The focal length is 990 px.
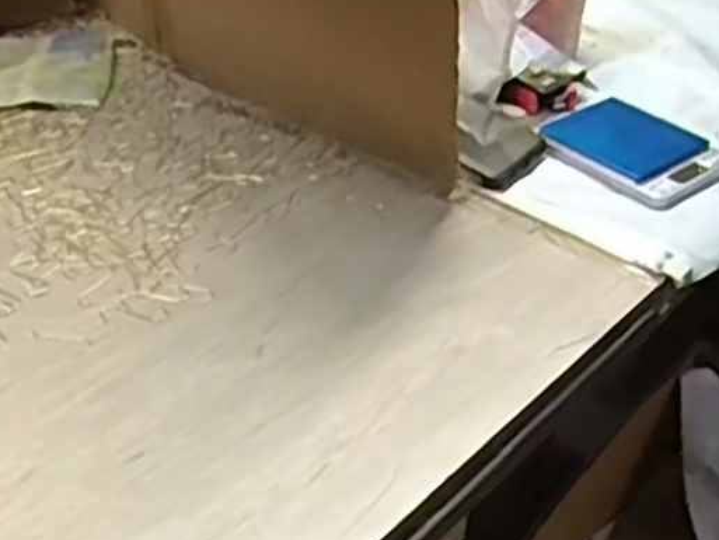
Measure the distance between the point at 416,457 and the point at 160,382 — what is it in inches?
6.02

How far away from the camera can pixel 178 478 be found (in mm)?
509

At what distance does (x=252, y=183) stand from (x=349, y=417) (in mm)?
252

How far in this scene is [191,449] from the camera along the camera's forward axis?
525 mm

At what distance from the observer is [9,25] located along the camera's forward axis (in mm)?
1010

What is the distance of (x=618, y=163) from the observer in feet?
2.499

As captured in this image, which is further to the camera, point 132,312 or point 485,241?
point 485,241

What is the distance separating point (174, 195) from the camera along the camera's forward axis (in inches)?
28.73

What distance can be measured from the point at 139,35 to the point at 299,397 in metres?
0.533

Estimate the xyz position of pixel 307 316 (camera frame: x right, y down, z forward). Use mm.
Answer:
(-32, 29, 617)

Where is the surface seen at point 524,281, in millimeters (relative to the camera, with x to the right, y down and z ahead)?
(111, 7, 658)

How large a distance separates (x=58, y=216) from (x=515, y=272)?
1.066 ft

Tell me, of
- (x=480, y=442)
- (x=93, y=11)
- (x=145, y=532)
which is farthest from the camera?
(x=93, y=11)

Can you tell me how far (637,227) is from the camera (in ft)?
2.359

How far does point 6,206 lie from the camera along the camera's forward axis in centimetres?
71.7

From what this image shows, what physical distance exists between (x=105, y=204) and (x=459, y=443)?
0.331 meters

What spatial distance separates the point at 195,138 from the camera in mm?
810

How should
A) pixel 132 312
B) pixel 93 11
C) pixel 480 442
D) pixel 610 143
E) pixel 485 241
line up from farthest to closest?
1. pixel 93 11
2. pixel 610 143
3. pixel 485 241
4. pixel 132 312
5. pixel 480 442

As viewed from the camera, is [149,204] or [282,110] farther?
[282,110]

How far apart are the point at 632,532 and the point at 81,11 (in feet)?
2.582

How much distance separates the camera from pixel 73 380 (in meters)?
0.566

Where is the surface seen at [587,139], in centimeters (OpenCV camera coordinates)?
(18.6, -10.6, 79.4)

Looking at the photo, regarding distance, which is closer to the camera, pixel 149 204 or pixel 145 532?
pixel 145 532
